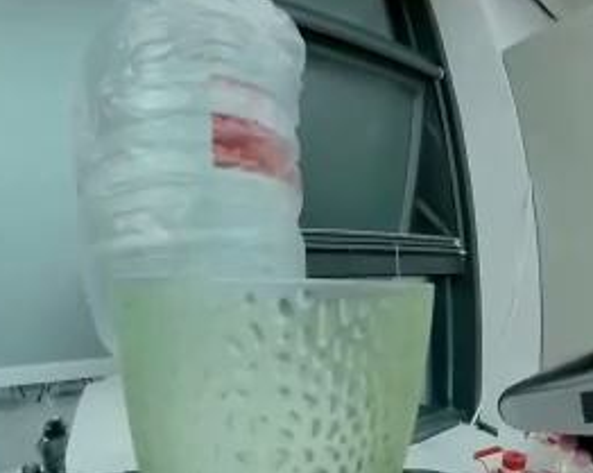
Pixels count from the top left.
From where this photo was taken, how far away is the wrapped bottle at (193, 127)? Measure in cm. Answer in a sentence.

The wrapped bottle at (193, 127) sits about 29.8 centimeters away.

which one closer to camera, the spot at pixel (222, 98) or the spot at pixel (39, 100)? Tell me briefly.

Going with the spot at pixel (222, 98).

